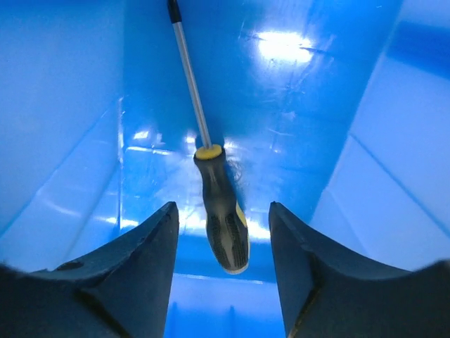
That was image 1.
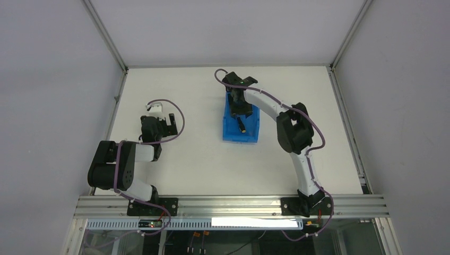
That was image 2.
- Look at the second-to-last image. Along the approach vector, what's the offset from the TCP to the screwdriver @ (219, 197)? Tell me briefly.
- 0.8 inches along the approach axis.
